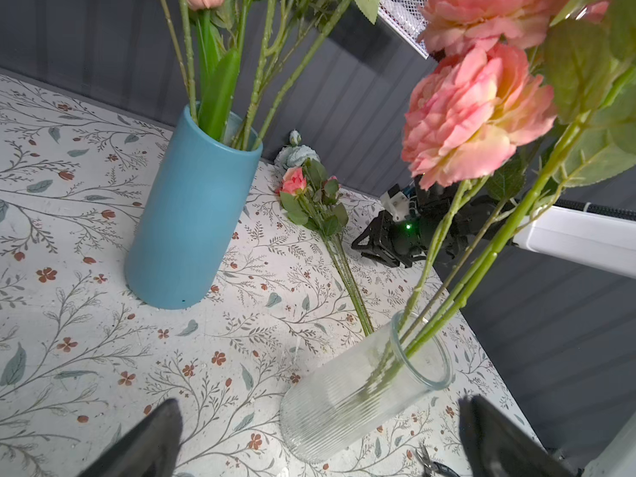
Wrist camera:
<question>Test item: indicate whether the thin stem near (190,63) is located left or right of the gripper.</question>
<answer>Left for the thin stem near (190,63).</answer>
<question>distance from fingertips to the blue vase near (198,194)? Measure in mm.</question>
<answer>Something like 215 millimetres.</answer>
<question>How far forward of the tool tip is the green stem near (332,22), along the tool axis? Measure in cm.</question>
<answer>Estimated 21.8 centimetres.</answer>
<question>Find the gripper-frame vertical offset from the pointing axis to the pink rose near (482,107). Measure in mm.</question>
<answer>The up/down move of the end effector in its own frame that lines it up with the pink rose near (482,107) is 83 millimetres up.</answer>
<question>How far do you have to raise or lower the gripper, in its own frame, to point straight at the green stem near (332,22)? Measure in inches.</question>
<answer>The TCP, moving up or down in the end effector's frame to center on the green stem near (332,22), needs to go 5.4 inches up.</answer>
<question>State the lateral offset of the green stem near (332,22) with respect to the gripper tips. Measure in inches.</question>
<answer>Roughly 0.4 inches right for the green stem near (332,22).</answer>
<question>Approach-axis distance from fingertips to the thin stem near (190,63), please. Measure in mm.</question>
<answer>Close to 198 millimetres.</answer>
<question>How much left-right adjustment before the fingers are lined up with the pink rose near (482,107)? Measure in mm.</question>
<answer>Looks like 78 millimetres right.</answer>
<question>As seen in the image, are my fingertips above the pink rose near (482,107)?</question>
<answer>No.</answer>
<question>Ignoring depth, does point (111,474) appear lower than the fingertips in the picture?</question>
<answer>Yes.</answer>
